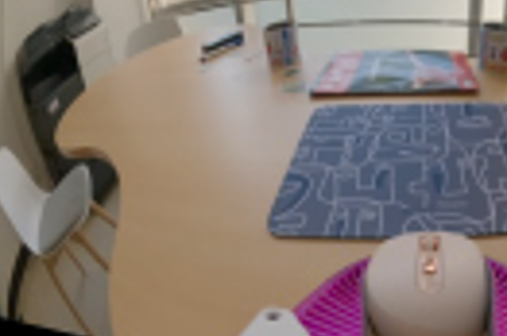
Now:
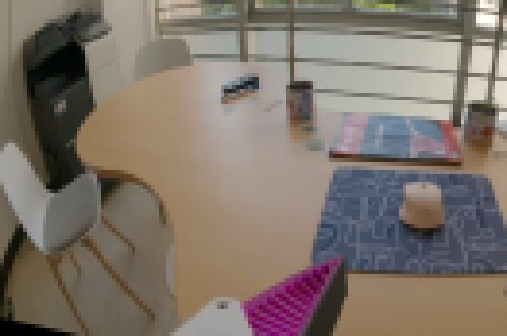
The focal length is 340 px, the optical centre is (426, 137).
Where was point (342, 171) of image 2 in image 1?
[323, 111]
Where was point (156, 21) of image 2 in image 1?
[150, 9]
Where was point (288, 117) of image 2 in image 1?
[268, 64]
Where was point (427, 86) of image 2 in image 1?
[438, 39]
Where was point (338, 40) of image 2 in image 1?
[339, 1]
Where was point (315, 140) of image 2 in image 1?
[296, 83]
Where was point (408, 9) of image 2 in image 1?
out of view
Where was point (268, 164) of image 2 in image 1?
[237, 113]
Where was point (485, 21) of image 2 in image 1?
out of view
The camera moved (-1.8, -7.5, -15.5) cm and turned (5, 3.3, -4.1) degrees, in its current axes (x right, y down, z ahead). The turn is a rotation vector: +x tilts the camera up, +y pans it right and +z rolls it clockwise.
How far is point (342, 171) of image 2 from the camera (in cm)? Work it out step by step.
Match in image 1: (323, 111)
Lens distortion: small
Corrected for the turn = (323, 111) rotated by (-5, -3.3, 4.1) degrees = (303, 132)
Shift in x = 303 - 342 = -39 px
Pixels from centre = 303 - 426 = -123 px
Depth = (focal length * move right - pixels from centre * move ahead) / shift = (340 * (-1.8) - (-123) * (-15.5)) / (-39) = (-612 - 1906.5) / (-39) = -2518.5 / (-39) = 64.6 cm
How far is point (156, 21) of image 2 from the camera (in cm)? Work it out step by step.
Match in image 1: (150, 9)
Lens distortion: too large to triangulate
Depth ≈ 201.0 cm
